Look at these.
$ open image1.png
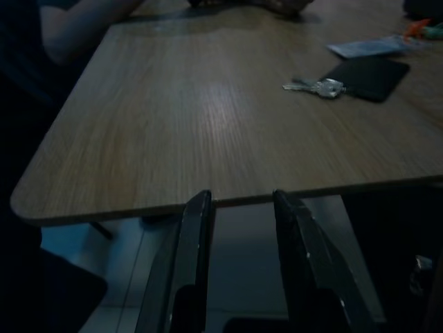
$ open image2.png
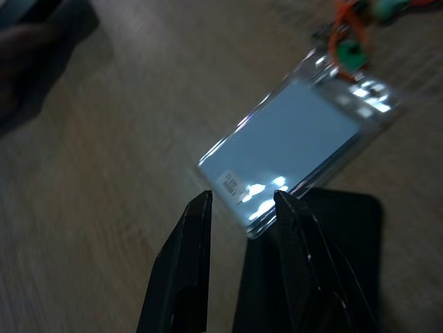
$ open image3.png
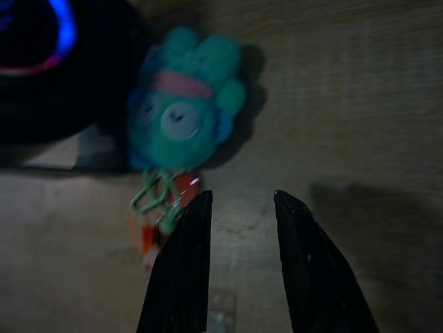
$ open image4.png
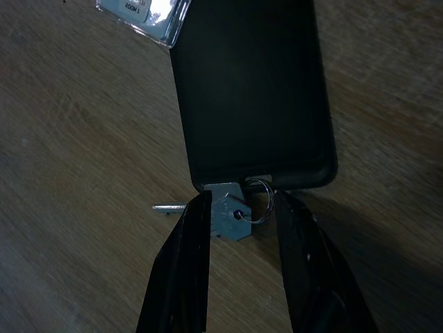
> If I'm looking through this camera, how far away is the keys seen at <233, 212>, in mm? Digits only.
116
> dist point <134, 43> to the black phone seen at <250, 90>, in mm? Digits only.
65
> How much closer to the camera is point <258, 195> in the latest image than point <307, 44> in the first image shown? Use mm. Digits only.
247
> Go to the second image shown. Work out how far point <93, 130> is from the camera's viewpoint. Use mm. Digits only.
217
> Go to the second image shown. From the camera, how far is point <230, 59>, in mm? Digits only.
185
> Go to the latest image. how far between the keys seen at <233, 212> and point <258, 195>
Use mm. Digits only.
13
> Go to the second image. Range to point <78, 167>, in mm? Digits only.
212
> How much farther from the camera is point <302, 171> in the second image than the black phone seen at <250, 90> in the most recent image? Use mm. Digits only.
35
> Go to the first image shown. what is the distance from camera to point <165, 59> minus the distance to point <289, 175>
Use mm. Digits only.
167
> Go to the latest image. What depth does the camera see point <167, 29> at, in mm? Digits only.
114
